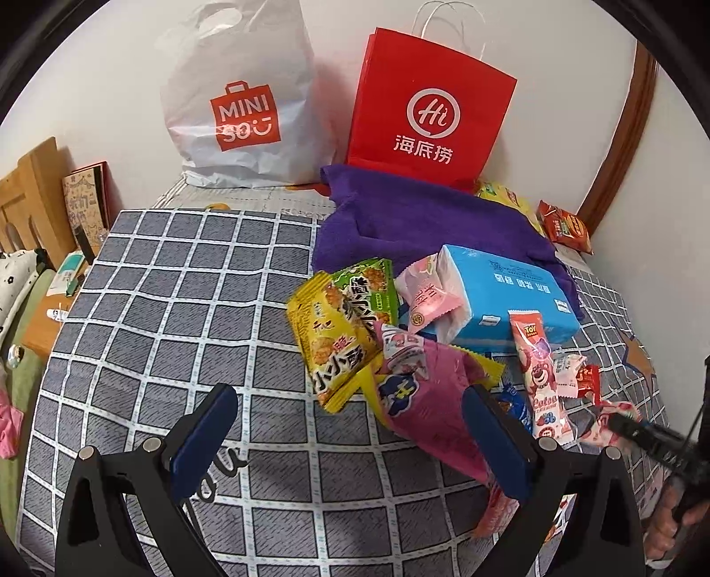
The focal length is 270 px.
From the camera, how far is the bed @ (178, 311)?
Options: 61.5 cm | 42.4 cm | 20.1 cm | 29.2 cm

20.1 cm

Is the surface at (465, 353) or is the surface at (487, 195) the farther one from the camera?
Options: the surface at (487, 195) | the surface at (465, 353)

the surface at (487, 195)

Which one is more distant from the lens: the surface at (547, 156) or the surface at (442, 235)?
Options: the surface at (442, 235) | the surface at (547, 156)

the surface at (547, 156)

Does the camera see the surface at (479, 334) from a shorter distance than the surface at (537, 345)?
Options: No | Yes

No

